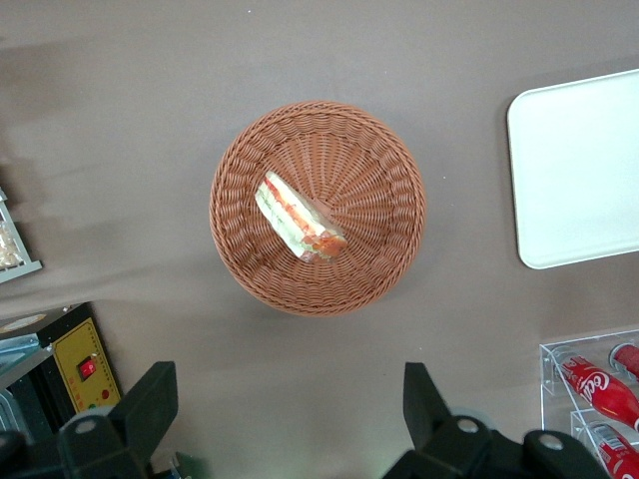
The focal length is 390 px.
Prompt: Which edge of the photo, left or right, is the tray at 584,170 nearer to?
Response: right

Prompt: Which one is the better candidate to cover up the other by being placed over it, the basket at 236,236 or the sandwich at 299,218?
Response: the basket

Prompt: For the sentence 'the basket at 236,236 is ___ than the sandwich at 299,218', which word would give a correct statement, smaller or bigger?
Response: bigger

